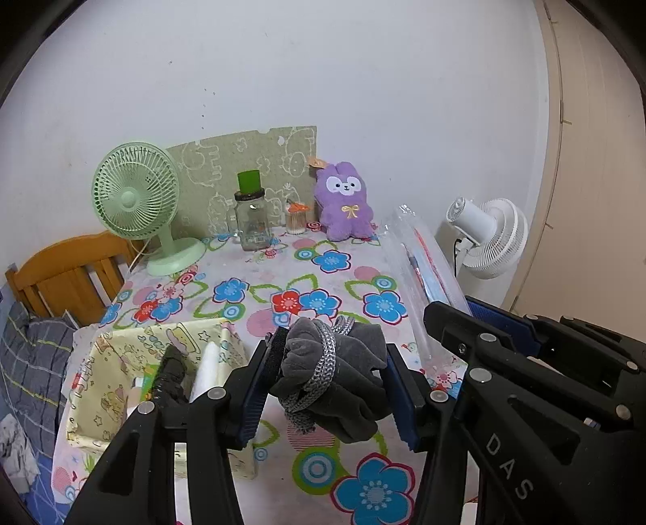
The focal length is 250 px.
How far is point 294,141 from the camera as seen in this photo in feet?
1.933

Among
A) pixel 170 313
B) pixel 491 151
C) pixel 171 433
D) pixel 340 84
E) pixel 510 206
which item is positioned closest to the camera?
pixel 171 433

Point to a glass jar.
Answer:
(252, 220)

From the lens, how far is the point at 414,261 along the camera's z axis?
0.140 metres

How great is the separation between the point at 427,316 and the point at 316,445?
0.660 feet

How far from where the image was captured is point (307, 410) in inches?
3.58

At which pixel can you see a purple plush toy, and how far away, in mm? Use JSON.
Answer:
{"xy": [345, 202], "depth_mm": 590}

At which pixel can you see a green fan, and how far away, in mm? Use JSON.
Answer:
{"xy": [139, 202], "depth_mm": 368}

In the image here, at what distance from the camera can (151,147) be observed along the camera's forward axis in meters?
0.333

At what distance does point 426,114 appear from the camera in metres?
0.596

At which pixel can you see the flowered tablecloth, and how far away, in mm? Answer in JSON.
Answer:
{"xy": [323, 283], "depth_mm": 471}

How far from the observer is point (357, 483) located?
19.0 centimetres

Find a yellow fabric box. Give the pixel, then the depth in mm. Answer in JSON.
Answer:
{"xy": [121, 364], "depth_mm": 241}

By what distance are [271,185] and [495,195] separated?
87.7 cm

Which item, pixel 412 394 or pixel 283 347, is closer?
pixel 412 394

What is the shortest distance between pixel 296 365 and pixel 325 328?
2.0 centimetres

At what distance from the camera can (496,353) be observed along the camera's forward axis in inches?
2.60

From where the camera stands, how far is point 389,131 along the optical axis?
2.023 ft

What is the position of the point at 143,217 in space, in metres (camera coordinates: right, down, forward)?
(-0.371, -0.132, 0.394)

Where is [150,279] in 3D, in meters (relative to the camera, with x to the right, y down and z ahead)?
(-0.427, -0.007, 0.499)

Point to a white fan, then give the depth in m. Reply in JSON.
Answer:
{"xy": [491, 238], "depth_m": 0.655}

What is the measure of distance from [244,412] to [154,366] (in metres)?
0.254

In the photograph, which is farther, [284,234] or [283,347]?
[284,234]
